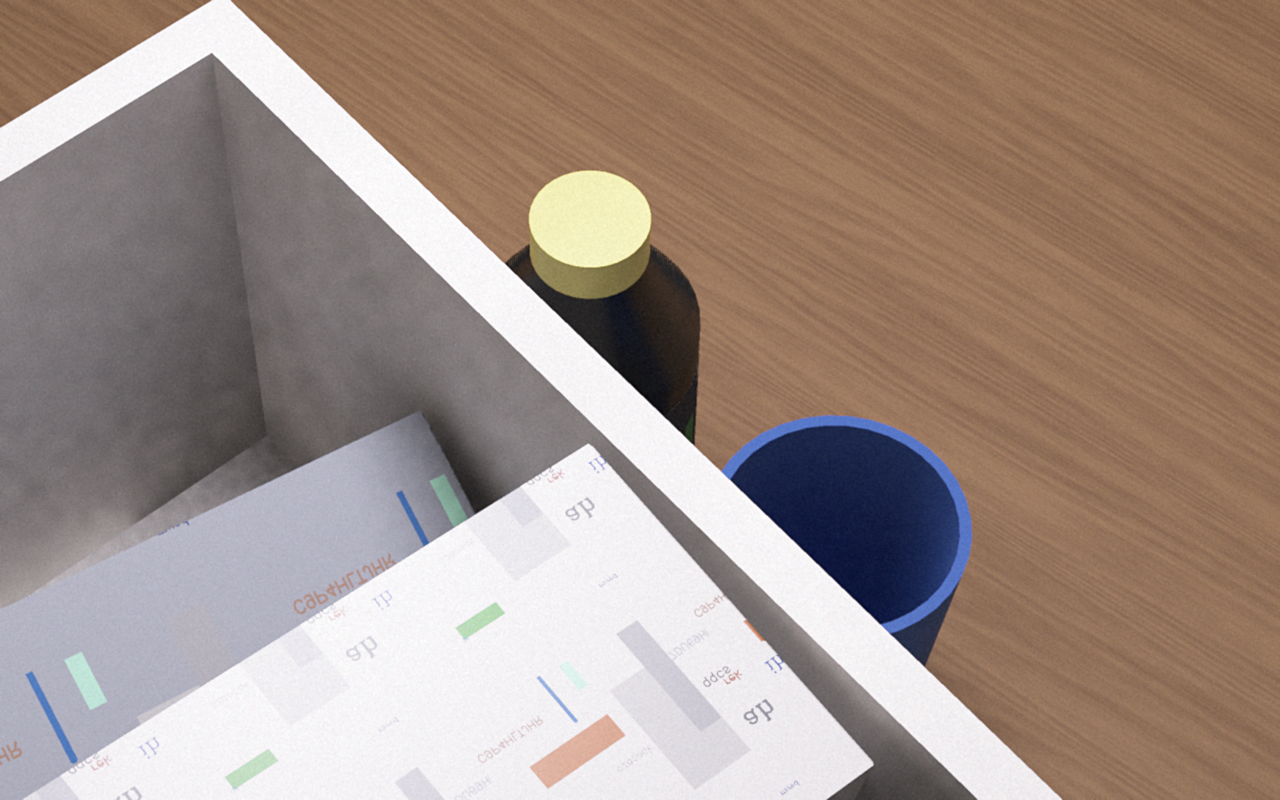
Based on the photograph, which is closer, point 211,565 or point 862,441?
point 211,565

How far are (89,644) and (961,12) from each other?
0.405 m

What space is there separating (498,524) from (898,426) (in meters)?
0.253

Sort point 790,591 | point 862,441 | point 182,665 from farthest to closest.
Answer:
point 862,441
point 182,665
point 790,591

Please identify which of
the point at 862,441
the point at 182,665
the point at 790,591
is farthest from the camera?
the point at 862,441

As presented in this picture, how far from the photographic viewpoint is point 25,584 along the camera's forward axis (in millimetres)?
888

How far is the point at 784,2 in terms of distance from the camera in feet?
3.359

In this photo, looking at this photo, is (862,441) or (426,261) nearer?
(426,261)

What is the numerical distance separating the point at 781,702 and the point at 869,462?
148mm

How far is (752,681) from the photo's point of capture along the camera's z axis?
694mm

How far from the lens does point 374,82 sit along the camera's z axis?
1.003m

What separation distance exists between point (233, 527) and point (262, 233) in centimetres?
9.9

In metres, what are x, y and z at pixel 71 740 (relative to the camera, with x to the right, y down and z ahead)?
(-0.128, 0.077, 0.730)

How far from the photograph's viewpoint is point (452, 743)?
0.673 metres

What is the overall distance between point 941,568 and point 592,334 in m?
0.107

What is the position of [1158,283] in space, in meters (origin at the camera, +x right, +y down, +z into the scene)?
(0.154, -0.035, 0.963)

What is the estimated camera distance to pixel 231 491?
0.913 metres

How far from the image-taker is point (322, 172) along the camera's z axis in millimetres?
773

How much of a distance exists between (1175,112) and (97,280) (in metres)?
0.359

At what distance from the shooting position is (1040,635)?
89.4cm

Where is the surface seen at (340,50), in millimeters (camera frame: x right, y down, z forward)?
(-93, -109, 1010)

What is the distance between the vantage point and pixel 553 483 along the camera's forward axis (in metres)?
0.711

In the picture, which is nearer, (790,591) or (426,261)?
(790,591)
